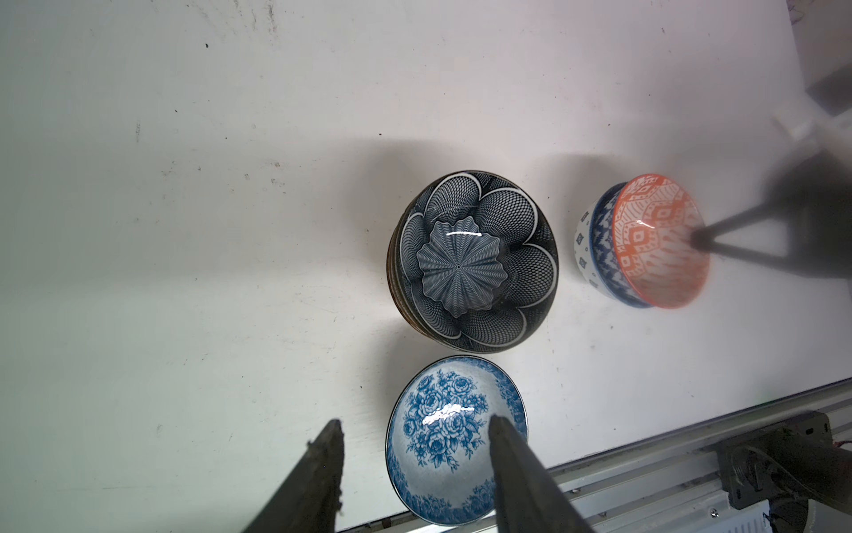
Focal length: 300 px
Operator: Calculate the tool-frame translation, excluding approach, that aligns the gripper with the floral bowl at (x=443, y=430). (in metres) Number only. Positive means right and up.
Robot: (0.021, -0.167)
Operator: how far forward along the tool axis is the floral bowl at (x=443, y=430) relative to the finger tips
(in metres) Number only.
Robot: 0.119
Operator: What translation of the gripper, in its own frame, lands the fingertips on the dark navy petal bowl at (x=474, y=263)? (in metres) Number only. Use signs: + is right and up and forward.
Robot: (0.043, -0.021, 0.153)
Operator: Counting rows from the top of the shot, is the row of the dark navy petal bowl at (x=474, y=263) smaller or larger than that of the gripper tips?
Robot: smaller
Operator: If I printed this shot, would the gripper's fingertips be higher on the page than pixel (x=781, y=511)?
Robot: yes
